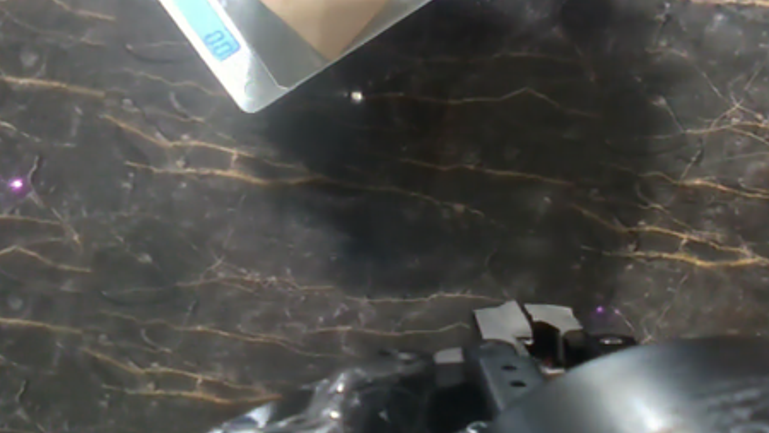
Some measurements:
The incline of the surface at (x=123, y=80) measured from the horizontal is 0 deg.
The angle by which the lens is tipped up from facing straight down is 25 deg.
